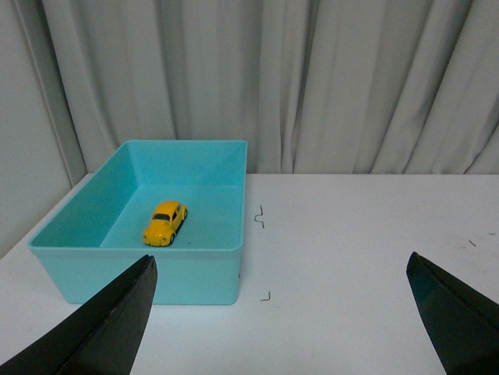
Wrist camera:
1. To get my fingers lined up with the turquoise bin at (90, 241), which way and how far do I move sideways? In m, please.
left 0.244 m
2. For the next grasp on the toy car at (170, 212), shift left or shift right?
left
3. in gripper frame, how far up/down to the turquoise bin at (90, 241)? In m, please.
down 0.225 m
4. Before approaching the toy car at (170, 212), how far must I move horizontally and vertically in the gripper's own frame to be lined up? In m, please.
left 0.129 m, down 0.198 m
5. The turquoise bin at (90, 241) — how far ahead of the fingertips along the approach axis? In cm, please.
28.5 cm
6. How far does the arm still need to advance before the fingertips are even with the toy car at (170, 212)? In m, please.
0.321 m
